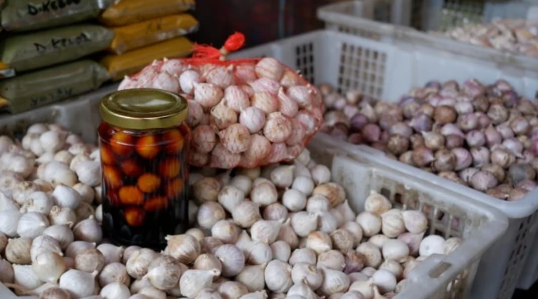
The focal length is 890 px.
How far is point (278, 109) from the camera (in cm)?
73.6
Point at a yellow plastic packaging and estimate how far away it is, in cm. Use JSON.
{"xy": [145, 57], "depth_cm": 94.5}
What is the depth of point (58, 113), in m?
0.87
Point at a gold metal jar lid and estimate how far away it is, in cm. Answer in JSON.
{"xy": [143, 108], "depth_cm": 64.4}
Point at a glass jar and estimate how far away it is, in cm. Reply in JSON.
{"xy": [143, 166], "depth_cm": 65.4}
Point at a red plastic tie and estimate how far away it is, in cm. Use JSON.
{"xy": [223, 51], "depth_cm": 77.6}
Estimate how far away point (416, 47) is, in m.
1.11
